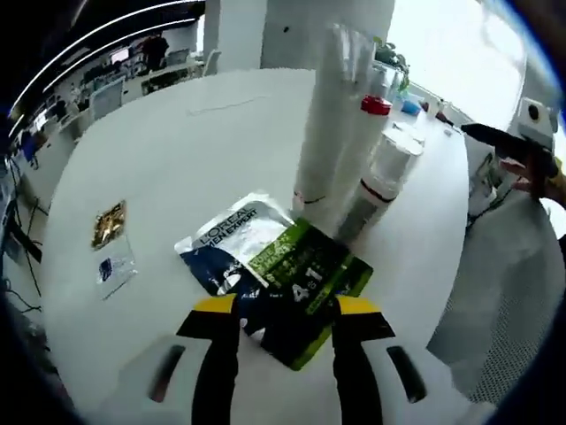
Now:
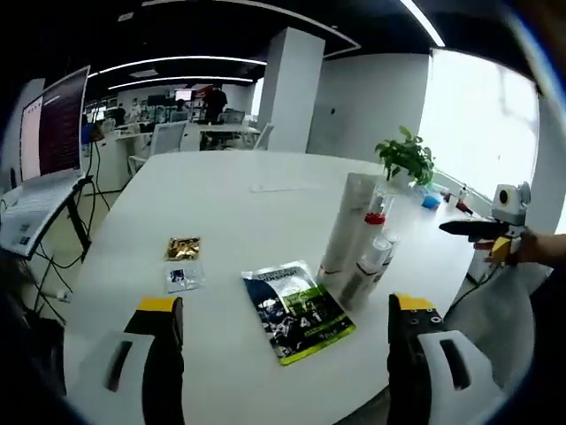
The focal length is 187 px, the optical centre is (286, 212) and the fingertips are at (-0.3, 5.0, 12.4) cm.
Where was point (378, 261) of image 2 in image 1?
[402, 175]
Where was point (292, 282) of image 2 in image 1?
[254, 230]
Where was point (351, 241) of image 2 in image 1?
[340, 146]
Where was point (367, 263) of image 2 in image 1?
[383, 180]
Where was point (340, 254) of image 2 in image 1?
[321, 171]
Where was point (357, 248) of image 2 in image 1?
[352, 157]
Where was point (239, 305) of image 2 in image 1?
[187, 296]
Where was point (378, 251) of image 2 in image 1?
[402, 156]
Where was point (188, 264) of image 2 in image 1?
[114, 247]
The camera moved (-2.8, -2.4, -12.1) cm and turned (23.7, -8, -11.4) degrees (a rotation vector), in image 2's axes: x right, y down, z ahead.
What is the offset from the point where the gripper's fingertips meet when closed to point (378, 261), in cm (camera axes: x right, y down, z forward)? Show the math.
Match in image 1: (402, 175)
Lens distortion: noticeable, but triangulation still works here
With the camera's turn undone = (402, 175) rotated by (-23.7, 8, 11.4) degrees = (444, 284)
Shift in x = 444 - 378 = 66 px
Pixels from centre = 444 - 286 = 158 px
Depth = (focal length × move right - pixels from centre × move ahead) / shift = (187 × (-2.8) - 158 × (-12.1)) / 66 = (-523.6 - (-1911.8)) / 66 = 1388.2 / 66 = 21.0 cm
Right of the camera ≈ 11.6 cm
Down from the camera ≈ 6.2 cm
From the fingertips = (right, down, depth) - fingertips = (11.6, 6.2, 21.0) - (-0.3, 5.0, 12.4) = (11.9, 1.2, 8.6) cm
Between the fingers? no
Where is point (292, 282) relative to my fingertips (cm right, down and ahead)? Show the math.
Match in image 1: (254, 230)
Lens distortion: too large to triangulate
Estimated depth ≈ 28.4 cm
Right of the camera ≈ 0.9 cm
Down from the camera ≈ 11.1 cm
From the fingertips = (right, down, depth) - fingertips = (0.9, 11.1, 28.4) - (-0.3, 5.0, 12.4) = (1.2, 6.1, 16.0) cm
Between the fingers? no
